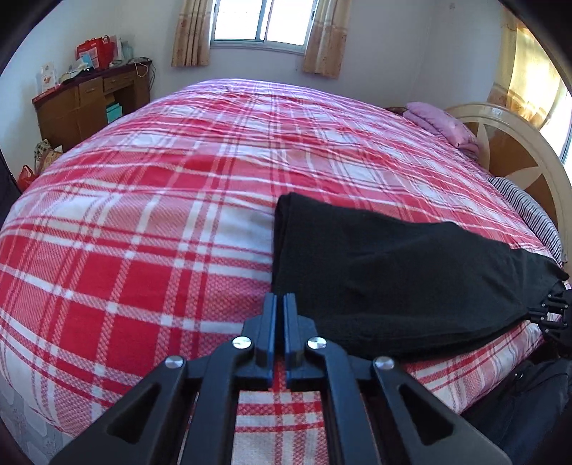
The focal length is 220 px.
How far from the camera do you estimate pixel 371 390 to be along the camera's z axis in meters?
0.058

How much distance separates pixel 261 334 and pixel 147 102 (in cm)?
254.3

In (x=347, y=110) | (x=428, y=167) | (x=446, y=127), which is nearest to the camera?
(x=428, y=167)

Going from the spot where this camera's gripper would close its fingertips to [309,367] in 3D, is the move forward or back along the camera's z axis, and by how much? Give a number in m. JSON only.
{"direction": "back", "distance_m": 0.062}

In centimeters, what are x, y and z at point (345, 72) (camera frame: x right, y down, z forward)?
(67.5, -174.4, 165.0)

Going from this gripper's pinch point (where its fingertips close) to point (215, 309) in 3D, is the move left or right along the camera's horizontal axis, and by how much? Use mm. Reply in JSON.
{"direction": "left", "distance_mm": 39}

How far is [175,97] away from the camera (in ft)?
1.496

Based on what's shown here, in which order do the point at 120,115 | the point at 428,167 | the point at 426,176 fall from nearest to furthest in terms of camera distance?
the point at 426,176
the point at 428,167
the point at 120,115

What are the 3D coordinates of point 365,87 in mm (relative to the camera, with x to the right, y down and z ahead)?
(907, -1657, 1744)

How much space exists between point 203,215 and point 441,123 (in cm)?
157.6

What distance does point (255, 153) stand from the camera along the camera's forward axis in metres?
0.280

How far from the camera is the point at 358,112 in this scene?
76.7cm

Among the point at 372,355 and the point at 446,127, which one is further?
the point at 446,127

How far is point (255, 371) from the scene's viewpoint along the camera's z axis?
65 mm

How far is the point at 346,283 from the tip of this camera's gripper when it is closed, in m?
0.050

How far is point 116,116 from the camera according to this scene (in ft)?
4.129

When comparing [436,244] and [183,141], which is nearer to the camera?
[436,244]

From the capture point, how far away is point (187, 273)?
135 millimetres

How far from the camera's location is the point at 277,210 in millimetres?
181

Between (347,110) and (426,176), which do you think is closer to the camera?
(426,176)

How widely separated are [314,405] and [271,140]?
1.156 ft

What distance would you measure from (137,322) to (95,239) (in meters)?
0.079

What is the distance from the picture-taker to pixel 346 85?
175.1 cm

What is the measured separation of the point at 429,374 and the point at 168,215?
252mm

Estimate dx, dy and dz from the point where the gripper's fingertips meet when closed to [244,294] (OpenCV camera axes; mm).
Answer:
(-22, -2, 7)

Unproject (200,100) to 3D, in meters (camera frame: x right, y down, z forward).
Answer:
(-0.194, -0.352, 0.428)

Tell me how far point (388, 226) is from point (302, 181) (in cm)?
11.4
